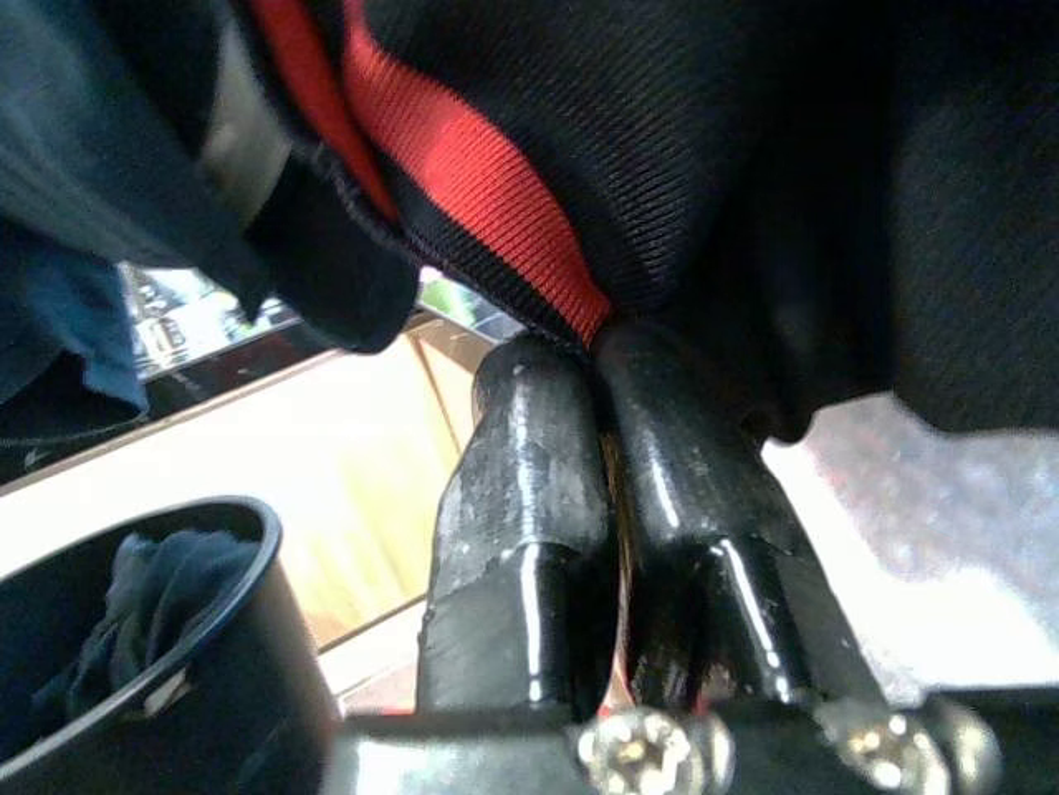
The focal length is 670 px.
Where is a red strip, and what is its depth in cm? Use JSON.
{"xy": [460, 161], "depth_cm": 7.4}
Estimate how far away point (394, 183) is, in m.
0.077
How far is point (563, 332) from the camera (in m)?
0.081
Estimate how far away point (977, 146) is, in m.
0.064
